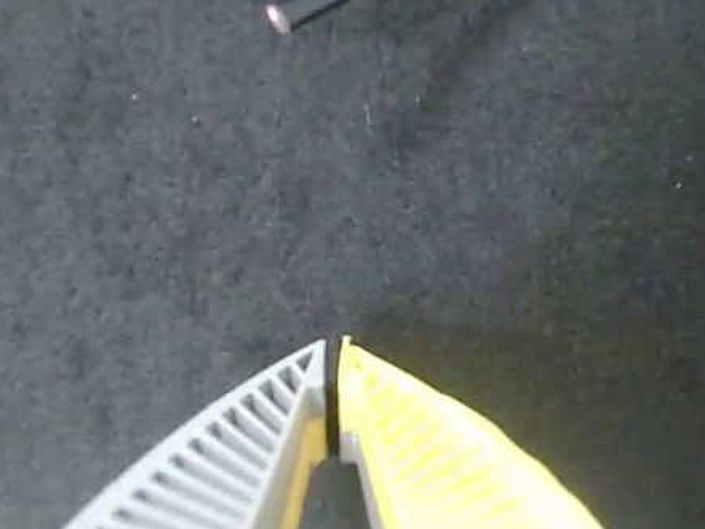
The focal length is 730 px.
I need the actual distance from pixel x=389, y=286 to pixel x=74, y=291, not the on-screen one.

~6 centimeters.

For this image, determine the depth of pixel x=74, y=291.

~14 centimeters.

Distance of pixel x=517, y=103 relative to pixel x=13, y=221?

~10 centimeters.

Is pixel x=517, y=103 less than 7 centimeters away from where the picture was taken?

Nope.

